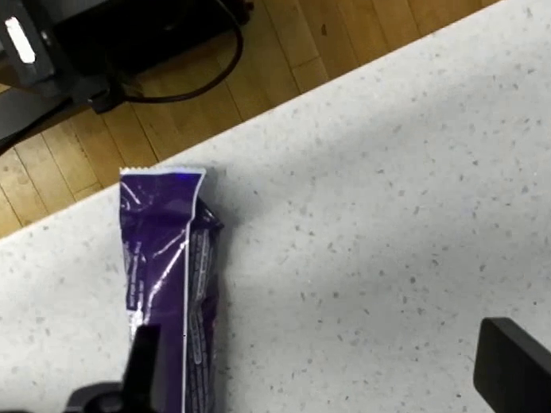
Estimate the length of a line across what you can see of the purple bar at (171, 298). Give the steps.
Real size ≈ 3.8 cm
Edge pixels: (126, 298), (217, 298)
Size in pixels = 217 - 126 = 91 px
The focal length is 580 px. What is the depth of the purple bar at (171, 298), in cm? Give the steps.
Depth = focal length * real size / size in pixels = 580 * 3.8 / 91 = 24.2 cm
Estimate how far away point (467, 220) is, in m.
0.25
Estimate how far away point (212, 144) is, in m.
0.24
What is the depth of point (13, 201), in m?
1.11
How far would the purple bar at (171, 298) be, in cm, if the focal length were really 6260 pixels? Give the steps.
Depth = focal length * real size / size in pixels = 6260 * 3.8 / 91 = 261.4 cm
